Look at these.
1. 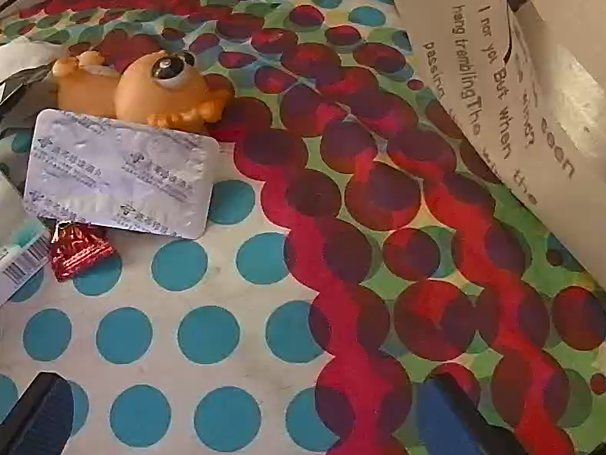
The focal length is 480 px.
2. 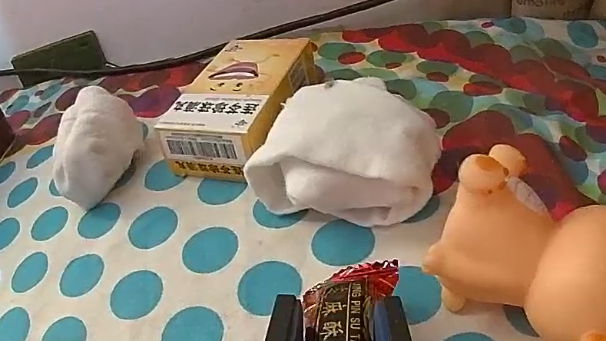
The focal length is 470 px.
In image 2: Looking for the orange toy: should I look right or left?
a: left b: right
b

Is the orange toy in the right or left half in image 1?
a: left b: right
a

